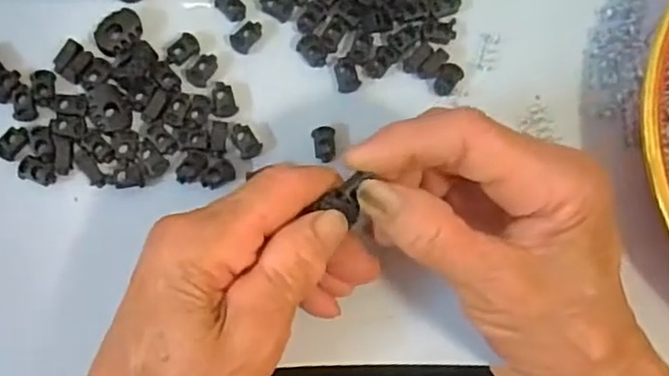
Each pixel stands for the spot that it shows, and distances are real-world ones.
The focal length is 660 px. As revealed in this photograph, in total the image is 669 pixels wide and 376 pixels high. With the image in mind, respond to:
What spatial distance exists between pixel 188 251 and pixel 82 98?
0.354 ft

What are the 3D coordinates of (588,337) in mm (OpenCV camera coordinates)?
(83, 50, 229)

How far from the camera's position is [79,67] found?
0.891 feet

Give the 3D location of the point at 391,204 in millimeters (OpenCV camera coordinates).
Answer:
(19, 6, 233)

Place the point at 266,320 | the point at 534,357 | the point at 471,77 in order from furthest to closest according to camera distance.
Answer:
the point at 471,77 > the point at 534,357 > the point at 266,320

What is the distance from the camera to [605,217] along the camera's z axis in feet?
0.780

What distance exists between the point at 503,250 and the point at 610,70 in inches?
5.36

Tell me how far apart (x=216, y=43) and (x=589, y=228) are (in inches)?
6.70

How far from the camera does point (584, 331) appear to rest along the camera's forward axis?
0.229 m

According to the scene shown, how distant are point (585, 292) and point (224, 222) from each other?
0.401 feet

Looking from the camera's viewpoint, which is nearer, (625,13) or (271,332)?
(271,332)

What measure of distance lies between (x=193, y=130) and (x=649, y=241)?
0.680 feet

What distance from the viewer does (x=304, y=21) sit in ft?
0.982

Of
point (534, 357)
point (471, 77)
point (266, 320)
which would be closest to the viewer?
point (266, 320)

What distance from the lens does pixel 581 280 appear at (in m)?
0.229

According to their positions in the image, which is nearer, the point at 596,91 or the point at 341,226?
the point at 341,226

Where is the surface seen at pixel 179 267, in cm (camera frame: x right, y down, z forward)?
(-5.0, 2.5, 20.5)

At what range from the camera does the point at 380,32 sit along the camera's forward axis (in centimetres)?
30.4

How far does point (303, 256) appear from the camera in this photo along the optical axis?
223 mm

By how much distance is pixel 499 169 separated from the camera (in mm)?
233

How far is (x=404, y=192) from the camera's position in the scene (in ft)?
0.763

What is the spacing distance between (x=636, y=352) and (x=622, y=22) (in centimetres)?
16.0

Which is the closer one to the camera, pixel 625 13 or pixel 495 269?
pixel 495 269
